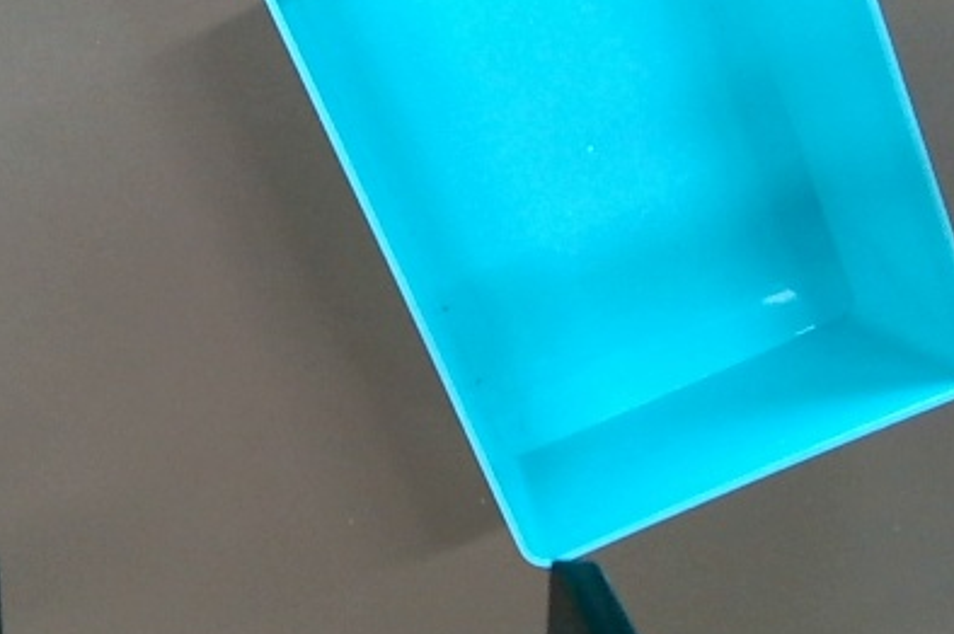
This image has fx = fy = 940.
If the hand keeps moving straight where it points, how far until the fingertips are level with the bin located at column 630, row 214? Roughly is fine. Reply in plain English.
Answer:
Roughly 0.36 m.
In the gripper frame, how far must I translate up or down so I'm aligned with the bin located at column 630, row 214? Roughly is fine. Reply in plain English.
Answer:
It's 0.03 m up.
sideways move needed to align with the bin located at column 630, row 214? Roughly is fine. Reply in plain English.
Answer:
Close to 0.17 m to the right.
